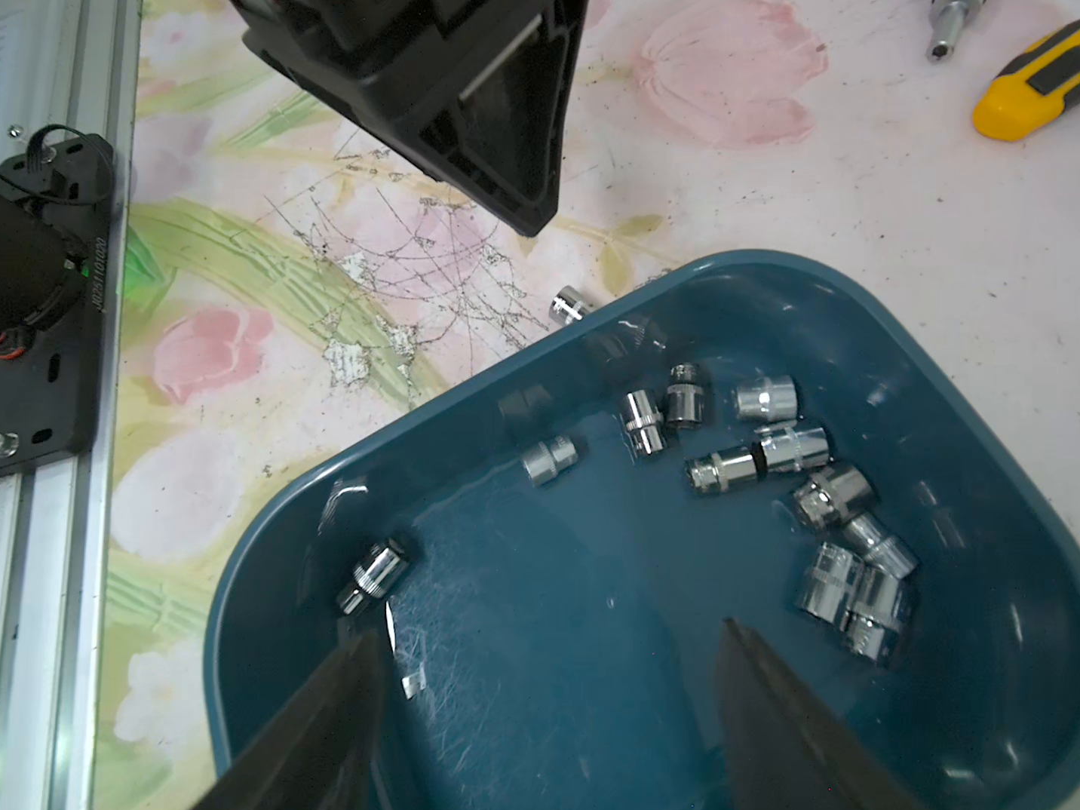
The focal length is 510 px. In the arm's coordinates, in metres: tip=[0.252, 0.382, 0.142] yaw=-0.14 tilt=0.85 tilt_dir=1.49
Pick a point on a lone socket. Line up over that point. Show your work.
Lone socket: pixel (374, 574)
Spot straight below the gripper: (564, 624)
Error right in the picture ≈ -0.078 m
Error up in the picture ≈ 0.017 m
Picture right, in the arm's axes = (cos(yaw), sin(yaw)) = (cos(-0.14), sin(-0.14)) = (0.990, -0.140)
Picture up, in the arm's axes = (-sin(yaw), cos(yaw)) = (0.140, 0.990)
Move = error right × picture right + error up × picture up = -0.078 × (0.990, -0.140) + 0.017 × (0.140, 0.990) = (-0.075, 0.028) m
New position = tip + move = (0.252, 0.382) + (-0.075, 0.028) = (0.177, 0.410) m
Length of the move = √((-0.075)² + 0.028²) = 0.080 m
Lined up before the move (within 0.02 m)? 0.080 ≥ 0.02, so no
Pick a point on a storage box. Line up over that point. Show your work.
Storage box: pixel (845, 295)
Spot straight below the gripper: (564, 624)
Error right in the picture ≈ 0.099 m
Error up in the picture ≈ 0.100 m
Picture right, in the arm's axes = (cos(yaw), sin(yaw)) = (cos(-0.14), sin(-0.14)) = (0.990, -0.140)
Picture up, in the arm's axes = (-sin(yaw), cos(yaw)) = (0.140, 0.990)
Move = error right × picture right + error up × picture up = 0.099 × (0.990, -0.140) + 0.100 × (0.140, 0.990) = (0.112, 0.085) m
New position = tip + move = (0.252, 0.382) + (0.112, 0.085) = (0.364, 0.467) m
Length of the move = √(0.112² + 0.085²) = 0.141 m
Lined up before the move (within 0.02 m)? 0.141 ≥ 0.02, so no
